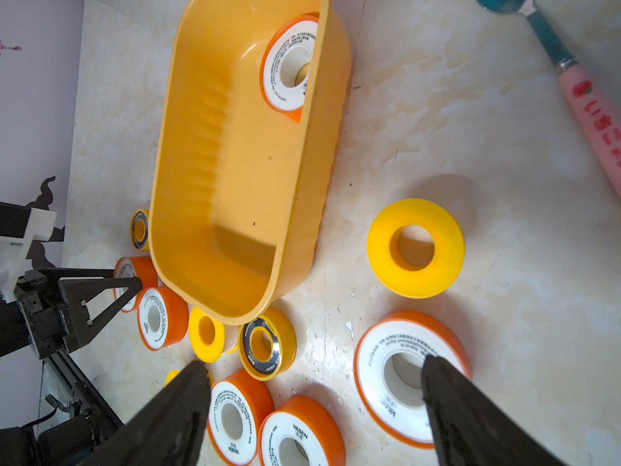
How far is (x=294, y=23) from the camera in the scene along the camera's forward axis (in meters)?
0.218

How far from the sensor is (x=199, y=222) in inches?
11.54

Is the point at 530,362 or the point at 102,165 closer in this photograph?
the point at 530,362

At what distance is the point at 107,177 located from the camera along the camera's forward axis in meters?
0.466

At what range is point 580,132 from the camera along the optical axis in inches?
5.45

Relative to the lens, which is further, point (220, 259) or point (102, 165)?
point (102, 165)

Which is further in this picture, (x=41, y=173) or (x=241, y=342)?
(x=41, y=173)

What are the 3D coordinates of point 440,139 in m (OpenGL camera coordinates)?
(0.090, 0.061, -0.177)

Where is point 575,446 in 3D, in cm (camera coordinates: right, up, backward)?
(14.5, -10.9, -14.1)

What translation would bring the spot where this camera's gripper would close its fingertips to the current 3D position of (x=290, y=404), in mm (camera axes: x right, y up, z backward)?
(-20, -89, -132)

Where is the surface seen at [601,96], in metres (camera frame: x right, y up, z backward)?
(0.149, 0.065, -0.127)

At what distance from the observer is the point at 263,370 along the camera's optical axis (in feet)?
0.796

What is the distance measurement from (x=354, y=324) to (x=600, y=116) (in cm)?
18.7

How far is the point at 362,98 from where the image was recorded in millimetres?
208

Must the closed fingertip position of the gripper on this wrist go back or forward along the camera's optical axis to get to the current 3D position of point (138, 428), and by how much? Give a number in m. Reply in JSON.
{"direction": "back", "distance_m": 0.029}

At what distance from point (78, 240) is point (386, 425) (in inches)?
24.85

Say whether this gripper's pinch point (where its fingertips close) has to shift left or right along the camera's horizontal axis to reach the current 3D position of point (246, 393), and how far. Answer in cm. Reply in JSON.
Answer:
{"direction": "left", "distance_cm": 6.2}

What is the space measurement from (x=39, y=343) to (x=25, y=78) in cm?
55.4

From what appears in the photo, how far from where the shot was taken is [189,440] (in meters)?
0.088

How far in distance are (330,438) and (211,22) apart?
1.181ft

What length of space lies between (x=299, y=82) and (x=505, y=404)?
27.0 cm

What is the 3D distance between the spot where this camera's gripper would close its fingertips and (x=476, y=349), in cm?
12.6

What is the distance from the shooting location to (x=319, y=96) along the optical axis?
0.568 feet

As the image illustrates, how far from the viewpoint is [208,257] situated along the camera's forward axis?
29.0cm

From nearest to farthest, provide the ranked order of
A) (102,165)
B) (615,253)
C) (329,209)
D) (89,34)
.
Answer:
(615,253) < (329,209) < (102,165) < (89,34)

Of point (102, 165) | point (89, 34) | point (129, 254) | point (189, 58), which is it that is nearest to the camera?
point (189, 58)

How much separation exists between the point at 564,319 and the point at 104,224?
60.1 cm
